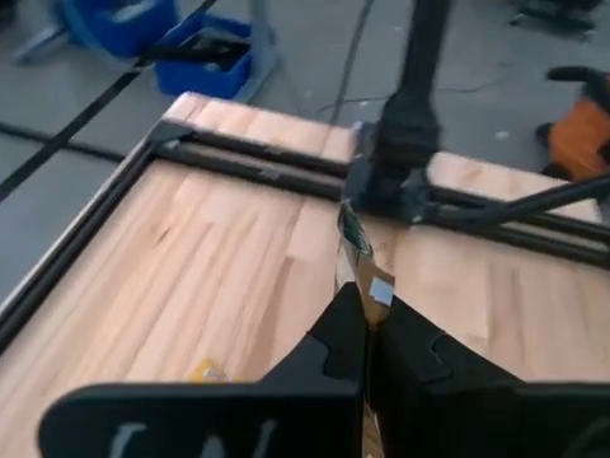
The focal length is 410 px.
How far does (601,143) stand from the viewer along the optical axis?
178.3 cm

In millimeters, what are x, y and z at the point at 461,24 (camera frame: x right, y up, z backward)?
(1292, 1675, -3301)

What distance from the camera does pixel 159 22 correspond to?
8.147 feet

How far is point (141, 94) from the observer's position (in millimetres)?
2237

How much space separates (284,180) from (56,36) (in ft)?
8.312

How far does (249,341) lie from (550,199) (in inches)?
16.80

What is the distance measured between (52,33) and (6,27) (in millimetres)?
336

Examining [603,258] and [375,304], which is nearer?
[375,304]

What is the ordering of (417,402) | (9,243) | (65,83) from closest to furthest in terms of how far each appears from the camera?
(417,402) → (9,243) → (65,83)

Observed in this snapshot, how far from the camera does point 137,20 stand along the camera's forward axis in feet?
7.709

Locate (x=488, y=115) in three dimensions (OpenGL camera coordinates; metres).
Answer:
(1.127, 0.696, -2.455)

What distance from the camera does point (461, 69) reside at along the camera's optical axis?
281.4 centimetres

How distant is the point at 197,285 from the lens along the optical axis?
0.520 metres

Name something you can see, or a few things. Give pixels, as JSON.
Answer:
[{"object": "thin tea packet", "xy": [357, 260]}]

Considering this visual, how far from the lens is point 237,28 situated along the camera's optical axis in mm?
2366

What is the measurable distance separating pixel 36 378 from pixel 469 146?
2.243 meters

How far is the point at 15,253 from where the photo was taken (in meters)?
1.521

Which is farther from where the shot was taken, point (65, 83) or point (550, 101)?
point (550, 101)
